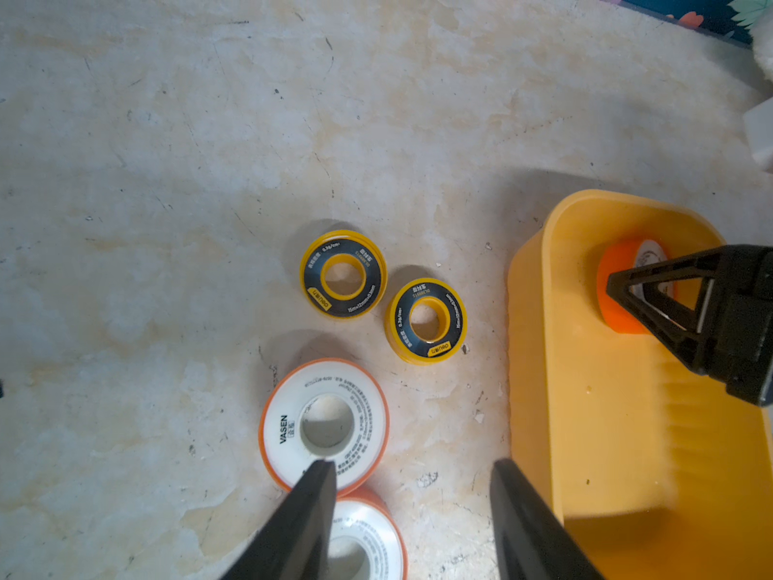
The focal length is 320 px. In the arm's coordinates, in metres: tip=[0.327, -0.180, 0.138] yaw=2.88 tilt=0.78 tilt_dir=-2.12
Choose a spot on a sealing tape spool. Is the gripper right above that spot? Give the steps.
Sealing tape spool: pixel (325, 413)
Going straight down, the gripper lands at: (375, 429)
Gap right in the image ≈ -0.029 m
Gap up in the image ≈ 0.008 m
Image right, in the arm's axes = (cos(yaw), sin(yaw)) = (cos(2.88), sin(2.88)) = (-0.966, 0.259)
Image up, in the arm's axes = (-sin(yaw), cos(yaw)) = (-0.259, -0.966)
Move = gap right * image right + gap up * image up = -0.029 * (-0.966, 0.259) + 0.008 * (-0.259, -0.966) = (0.026, -0.015) m
Goal = tip + move = (0.327, -0.180) + (0.026, -0.015) = (0.353, -0.195) m
Length of the move = sqrt(0.026^2 + (-0.015)^2) = 0.030 m
Lined up (within 0.02 m)? 0.030 >= 0.02, so no
